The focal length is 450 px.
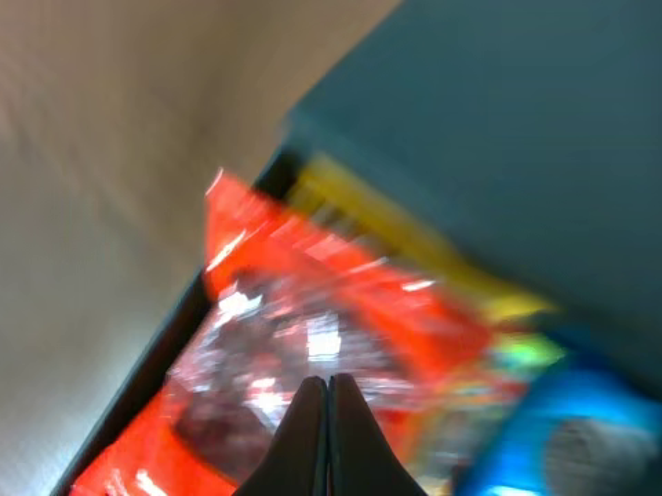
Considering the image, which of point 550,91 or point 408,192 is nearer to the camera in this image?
point 408,192

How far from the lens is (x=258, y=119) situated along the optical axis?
0.247m

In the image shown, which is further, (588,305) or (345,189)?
(345,189)

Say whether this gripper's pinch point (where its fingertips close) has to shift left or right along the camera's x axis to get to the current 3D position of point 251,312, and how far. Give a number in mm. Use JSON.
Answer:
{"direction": "left", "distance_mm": 23}

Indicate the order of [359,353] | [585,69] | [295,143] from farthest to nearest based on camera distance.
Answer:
[585,69] → [295,143] → [359,353]

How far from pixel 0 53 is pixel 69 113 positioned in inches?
2.58

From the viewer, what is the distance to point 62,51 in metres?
0.266

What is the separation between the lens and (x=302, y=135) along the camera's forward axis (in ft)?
0.522

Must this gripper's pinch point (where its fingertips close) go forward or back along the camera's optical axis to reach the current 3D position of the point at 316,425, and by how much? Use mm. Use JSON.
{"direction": "back", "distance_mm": 23}

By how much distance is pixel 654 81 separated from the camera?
0.195 m

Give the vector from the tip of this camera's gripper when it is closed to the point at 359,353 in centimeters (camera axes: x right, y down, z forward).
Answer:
(1.1, -0.2, 4.5)

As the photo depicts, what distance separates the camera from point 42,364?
0.819ft

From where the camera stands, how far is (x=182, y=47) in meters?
0.257

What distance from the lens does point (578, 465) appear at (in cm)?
17.3

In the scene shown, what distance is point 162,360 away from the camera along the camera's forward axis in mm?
166

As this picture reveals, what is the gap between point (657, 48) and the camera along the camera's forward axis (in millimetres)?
206

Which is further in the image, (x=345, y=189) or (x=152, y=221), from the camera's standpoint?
(x=152, y=221)

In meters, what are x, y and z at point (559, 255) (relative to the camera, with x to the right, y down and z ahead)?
(0.074, 0.002, 0.147)

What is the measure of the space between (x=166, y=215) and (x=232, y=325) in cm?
12.7

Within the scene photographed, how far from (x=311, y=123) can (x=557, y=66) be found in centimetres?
11.4

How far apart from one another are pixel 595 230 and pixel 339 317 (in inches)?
3.64

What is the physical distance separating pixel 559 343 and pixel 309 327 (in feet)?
0.363

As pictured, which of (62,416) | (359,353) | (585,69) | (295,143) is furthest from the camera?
(62,416)

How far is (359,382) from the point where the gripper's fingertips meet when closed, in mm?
47

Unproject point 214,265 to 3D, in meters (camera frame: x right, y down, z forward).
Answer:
(-0.038, 0.006, 0.147)

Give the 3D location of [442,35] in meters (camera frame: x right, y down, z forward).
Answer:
(0.047, -0.091, 0.191)

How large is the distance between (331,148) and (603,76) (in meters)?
0.128
